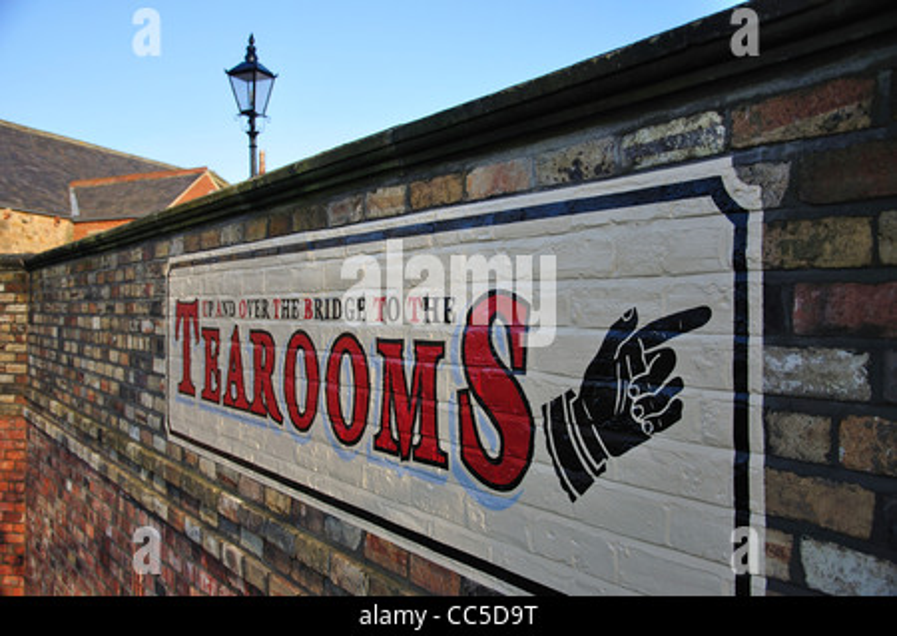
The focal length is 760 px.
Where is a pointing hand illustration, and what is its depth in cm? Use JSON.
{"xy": [618, 397], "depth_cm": 112.0}
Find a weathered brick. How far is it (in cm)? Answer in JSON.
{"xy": [806, 112], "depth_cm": 95.8}
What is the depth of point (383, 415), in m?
1.542
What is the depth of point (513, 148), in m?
1.292
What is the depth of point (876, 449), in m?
0.904
